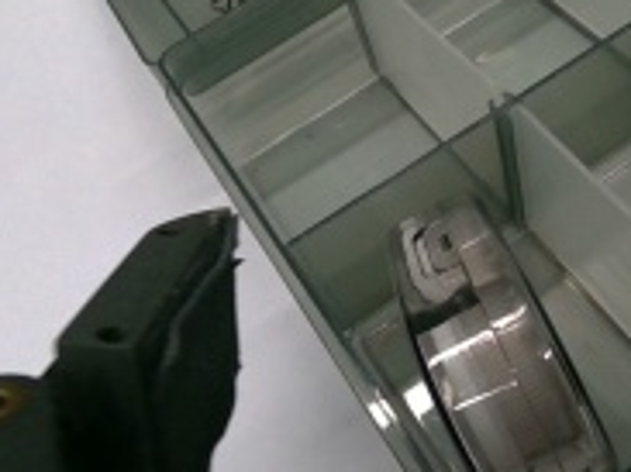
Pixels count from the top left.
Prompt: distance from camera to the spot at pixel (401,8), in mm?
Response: Roughly 152 mm.

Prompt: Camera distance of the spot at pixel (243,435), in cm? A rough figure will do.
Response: Close to 16 cm.

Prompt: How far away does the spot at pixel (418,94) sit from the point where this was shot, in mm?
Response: Roughly 176 mm.

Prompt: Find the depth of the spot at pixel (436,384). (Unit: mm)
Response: 105 mm.

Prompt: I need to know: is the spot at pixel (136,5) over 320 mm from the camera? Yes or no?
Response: no

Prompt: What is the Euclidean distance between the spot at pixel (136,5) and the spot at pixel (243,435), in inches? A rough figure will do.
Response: Just about 5 in.

